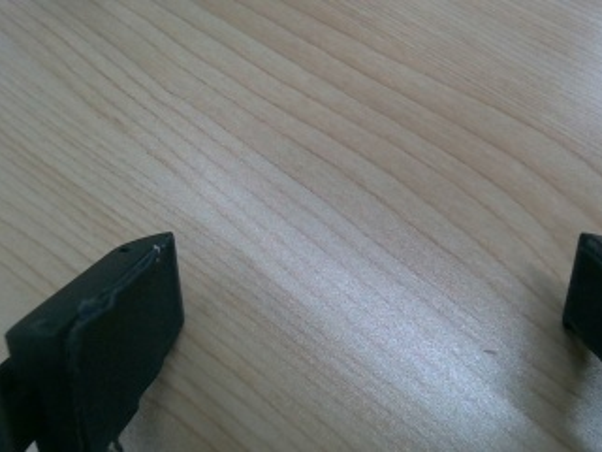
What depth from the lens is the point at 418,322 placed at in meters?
0.10

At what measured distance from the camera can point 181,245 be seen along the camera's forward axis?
0.366 ft

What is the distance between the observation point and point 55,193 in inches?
4.82

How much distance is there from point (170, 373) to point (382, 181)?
73mm

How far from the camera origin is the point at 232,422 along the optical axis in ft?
0.30

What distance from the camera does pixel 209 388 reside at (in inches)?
3.73

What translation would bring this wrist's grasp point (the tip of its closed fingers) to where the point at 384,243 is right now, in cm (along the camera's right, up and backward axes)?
(0.4, 0.4, 0.5)

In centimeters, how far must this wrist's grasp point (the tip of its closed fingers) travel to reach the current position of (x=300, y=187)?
2.7

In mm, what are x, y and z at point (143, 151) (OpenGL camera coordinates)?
(-47, 22, -127)

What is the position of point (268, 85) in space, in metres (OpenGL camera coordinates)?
(-0.010, 0.046, -0.135)

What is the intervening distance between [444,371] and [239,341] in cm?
4.9

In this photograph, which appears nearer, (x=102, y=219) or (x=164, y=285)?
(x=164, y=285)

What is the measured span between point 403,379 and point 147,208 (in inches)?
3.21

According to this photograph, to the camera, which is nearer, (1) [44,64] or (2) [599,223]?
(2) [599,223]

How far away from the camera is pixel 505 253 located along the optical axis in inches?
4.02

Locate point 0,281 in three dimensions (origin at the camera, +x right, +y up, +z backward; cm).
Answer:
(-7.7, -1.4, -11.1)

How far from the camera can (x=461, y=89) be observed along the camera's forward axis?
128 millimetres

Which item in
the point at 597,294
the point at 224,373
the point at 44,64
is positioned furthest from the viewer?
the point at 44,64

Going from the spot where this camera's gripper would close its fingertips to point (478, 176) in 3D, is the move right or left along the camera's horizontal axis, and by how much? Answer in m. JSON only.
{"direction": "right", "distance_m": 0.032}

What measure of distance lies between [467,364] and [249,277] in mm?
57

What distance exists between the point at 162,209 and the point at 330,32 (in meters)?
0.09

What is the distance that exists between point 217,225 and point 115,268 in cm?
4.1

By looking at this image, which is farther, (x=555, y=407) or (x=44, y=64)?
(x=44, y=64)

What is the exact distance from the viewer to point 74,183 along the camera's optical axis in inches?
4.86

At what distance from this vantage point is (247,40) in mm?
145

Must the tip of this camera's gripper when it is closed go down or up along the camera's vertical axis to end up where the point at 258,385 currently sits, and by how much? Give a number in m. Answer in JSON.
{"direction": "down", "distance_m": 0.028}

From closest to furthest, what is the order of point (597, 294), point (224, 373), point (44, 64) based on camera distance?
1. point (597, 294)
2. point (224, 373)
3. point (44, 64)
